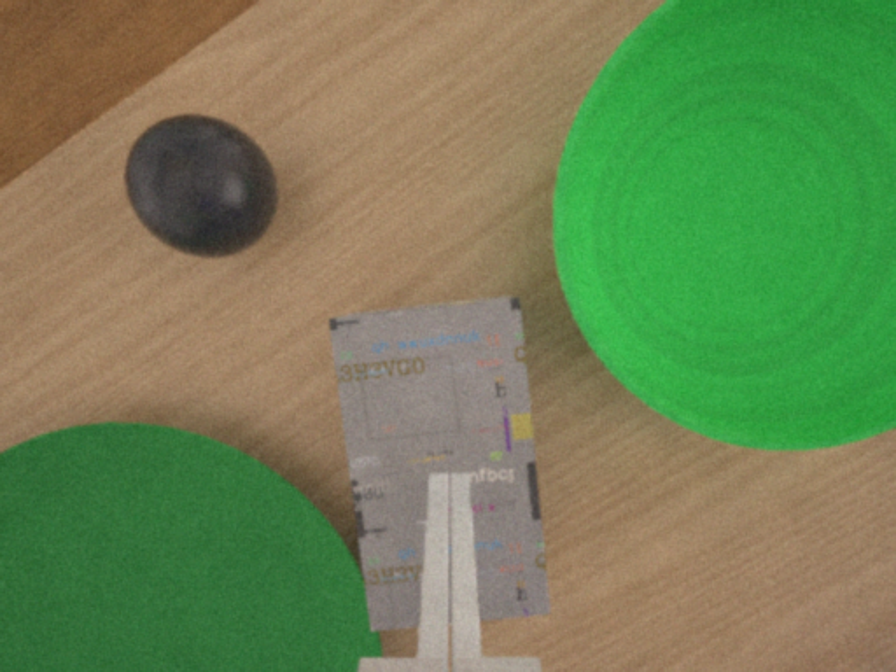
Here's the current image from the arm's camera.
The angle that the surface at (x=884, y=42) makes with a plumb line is 36 deg.
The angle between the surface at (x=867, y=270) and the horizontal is 29 deg.
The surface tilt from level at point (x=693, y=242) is 0 deg.
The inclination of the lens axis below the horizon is 84 deg.
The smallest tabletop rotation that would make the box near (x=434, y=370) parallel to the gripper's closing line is 84 deg.
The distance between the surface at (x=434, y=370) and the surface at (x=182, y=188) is 4.5 inches.
